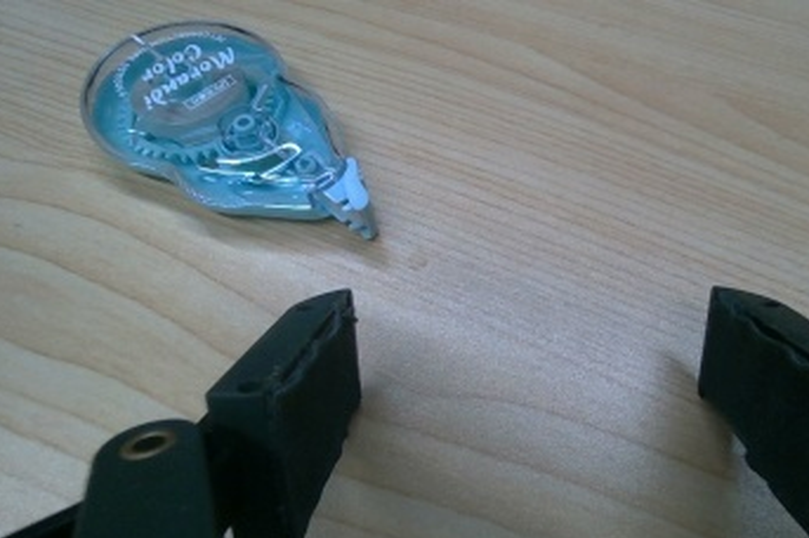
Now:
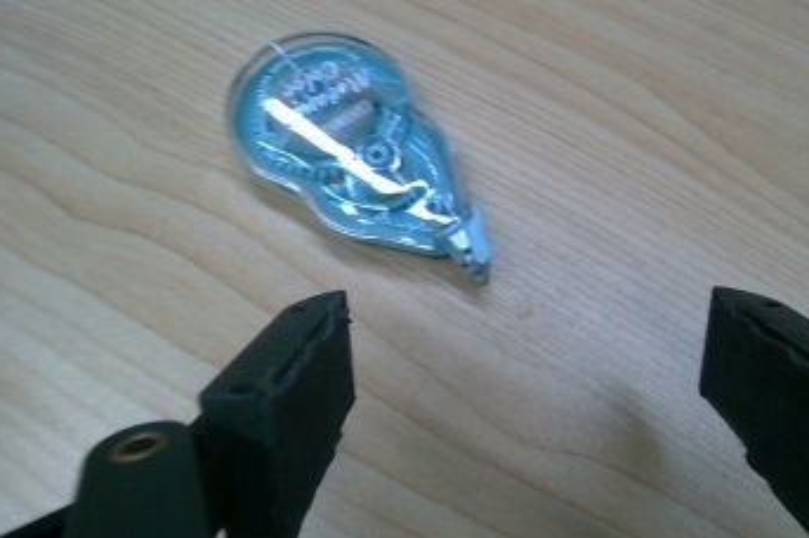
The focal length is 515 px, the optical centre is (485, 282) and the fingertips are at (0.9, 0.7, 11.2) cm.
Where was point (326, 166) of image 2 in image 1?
[196, 147]
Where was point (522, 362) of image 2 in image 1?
[419, 311]
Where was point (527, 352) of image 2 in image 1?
[423, 301]
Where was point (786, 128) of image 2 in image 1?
[670, 65]
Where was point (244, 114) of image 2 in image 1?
[105, 109]
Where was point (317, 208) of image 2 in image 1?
[190, 190]
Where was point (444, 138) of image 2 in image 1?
[319, 104]
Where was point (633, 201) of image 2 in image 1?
[524, 146]
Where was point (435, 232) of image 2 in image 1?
[308, 189]
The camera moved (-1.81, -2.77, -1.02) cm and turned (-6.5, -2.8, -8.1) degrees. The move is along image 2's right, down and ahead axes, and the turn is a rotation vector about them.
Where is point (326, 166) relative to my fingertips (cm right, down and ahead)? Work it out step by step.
In image 1: (196, 147)
Lens distortion: small
Without the rotation = (196, 147) rotated by (6.5, 2.8, 8.1) degrees = (243, 48)
Disparity in y = 48 - 166 = -118 px
Pixels from centre = 48 - 282 = -234 px
Depth = (focal length * move down - pixels from centre * move ahead) / disparity = (515 * (-2.77) - (-234) * (-1.02)) / (-118) = (-1426.55 - 238.68) / (-118) = -1665.23 / (-118) = 14.1 cm
Right of the camera = (x - centre x) * depth / focal length = (326 - 485) * 14.1 / 515 = -4.4 cm
Down from the camera = (y - centre y) * depth / focal length = (166 - 282) * 14.1 / 515 = -3.2 cm
From the fingertips = (right, down, depth) - fingertips = (-4.4, -3.2, 14.1) - (0.9, 0.7, 11.2) = (-5.3, -3.9, 2.9) cm
Between the fingers? no
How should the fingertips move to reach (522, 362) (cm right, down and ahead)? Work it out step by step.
In image 1: (419, 311)
Lens distortion: small
Without the rotation = (419, 311) rotated by (6.5, 2.8, 8.1) degrees = (445, 245)
Disparity in y = 245 - 362 = -117 px
Pixels from centre = 245 - 282 = -37 px
Depth = (focal length * move down - pixels from centre * move ahead) / disparity = (515 * (-2.77) - (-37) * (-1.02)) / (-117) = (-1426.55 - 37.74) / (-117) = -1464.29 / (-117) = 12.5 cm
Right of the camera = (x - centre x) * depth / focal length = (522 - 485) * 12.5 / 515 = 0.9 cm
Down from the camera = (y - centre y) * depth / focal length = (362 - 282) * 12.5 / 515 = 1.9 cm
From the fingertips = (right, down, depth) - fingertips = (0.9, 1.9, 12.5) - (0.9, 0.7, 11.2) = (0.0, 1.2, 1.3) cm
Between the fingers? maybe
